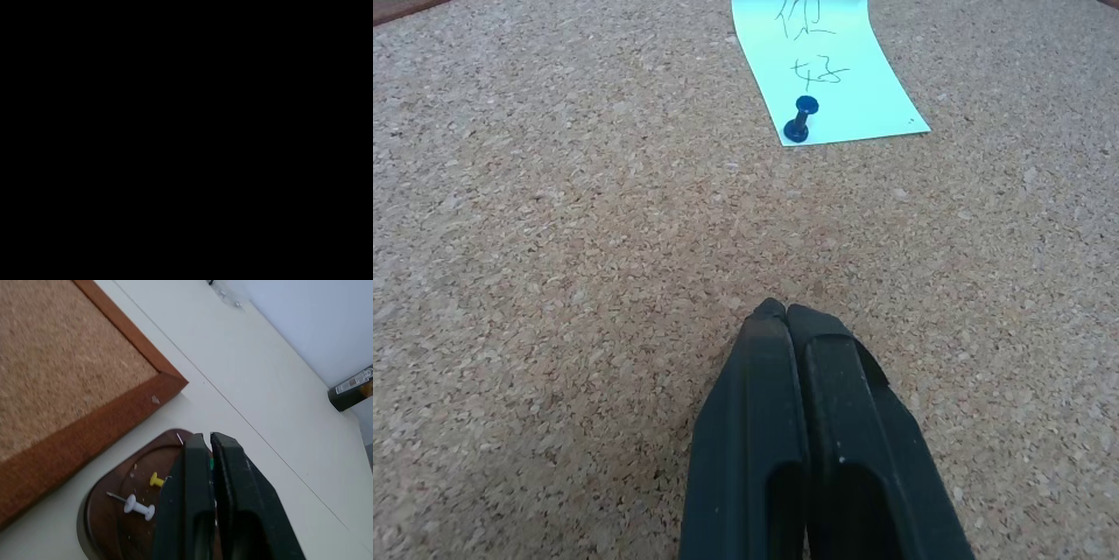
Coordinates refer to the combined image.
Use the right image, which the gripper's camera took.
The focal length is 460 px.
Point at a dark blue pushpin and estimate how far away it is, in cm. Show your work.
Location: (800, 120)
Endpoints: (793, 139), (810, 96)
Apparent size = √((810 − 793)² + (139 − 96)²) = 46 px
Real size ≈ 1.4 cm
Depth = focal length × real size ÷ apparent size = 460 × 1.4 ÷ 46 = 14.0 cm
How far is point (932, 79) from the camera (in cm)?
16.7
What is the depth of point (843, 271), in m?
0.118
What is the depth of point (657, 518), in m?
0.085
